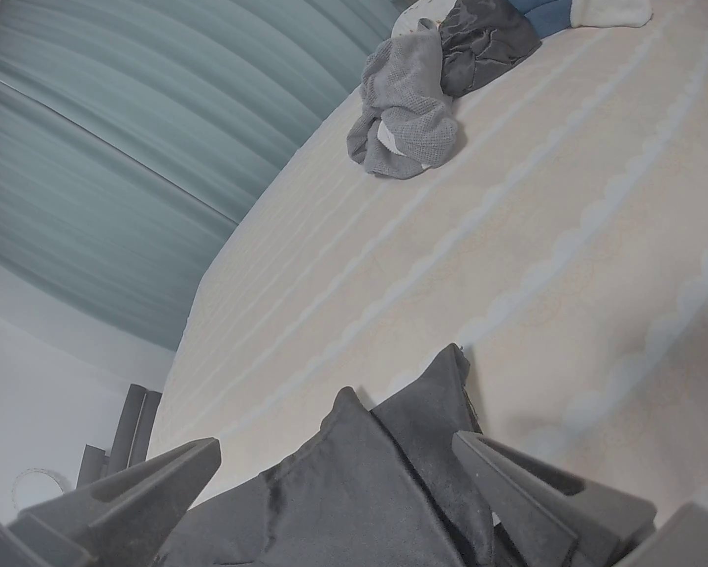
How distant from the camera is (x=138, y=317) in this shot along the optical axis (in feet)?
6.066

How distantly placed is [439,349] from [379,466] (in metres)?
0.088

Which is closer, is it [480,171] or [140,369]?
[480,171]

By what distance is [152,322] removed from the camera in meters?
1.927

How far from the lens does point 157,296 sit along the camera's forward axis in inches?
69.39

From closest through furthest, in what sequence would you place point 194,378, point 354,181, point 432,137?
point 432,137 → point 354,181 → point 194,378

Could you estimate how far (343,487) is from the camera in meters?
0.148

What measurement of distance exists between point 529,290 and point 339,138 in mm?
639

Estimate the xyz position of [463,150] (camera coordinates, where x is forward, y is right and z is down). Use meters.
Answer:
(0.252, 0.119, -0.144)

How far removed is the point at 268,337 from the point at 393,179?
0.275m

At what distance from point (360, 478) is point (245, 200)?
5.144ft

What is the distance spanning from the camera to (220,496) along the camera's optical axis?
9.03 inches

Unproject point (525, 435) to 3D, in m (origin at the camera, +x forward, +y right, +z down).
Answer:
(0.104, 0.091, 0.075)

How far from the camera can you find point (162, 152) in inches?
44.06

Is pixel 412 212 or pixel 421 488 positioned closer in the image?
pixel 421 488

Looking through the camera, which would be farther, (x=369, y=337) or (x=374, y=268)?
(x=374, y=268)

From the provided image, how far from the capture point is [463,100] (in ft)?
0.999

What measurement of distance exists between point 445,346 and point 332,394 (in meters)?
0.107

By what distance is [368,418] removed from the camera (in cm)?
16.6

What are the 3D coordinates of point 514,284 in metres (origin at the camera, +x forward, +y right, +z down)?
(0.152, 0.103, -0.001)

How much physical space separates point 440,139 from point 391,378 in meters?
0.237

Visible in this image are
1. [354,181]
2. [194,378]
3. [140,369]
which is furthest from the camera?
[140,369]

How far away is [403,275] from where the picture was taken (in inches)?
8.85
